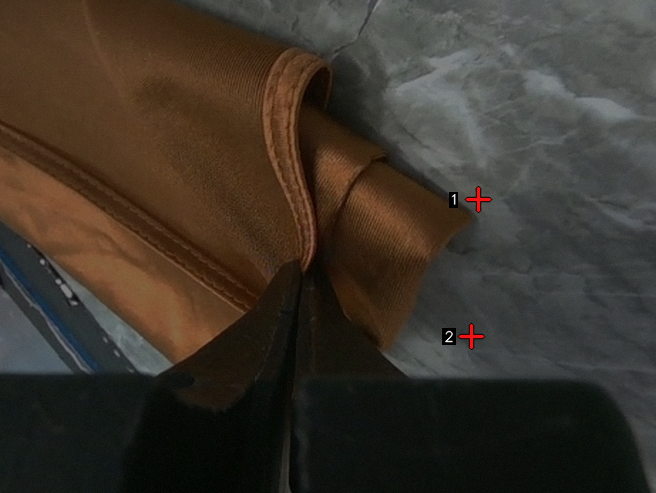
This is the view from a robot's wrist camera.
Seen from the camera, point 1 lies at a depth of 117 mm.
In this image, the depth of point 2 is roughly 141 mm.
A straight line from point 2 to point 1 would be 41 mm long.
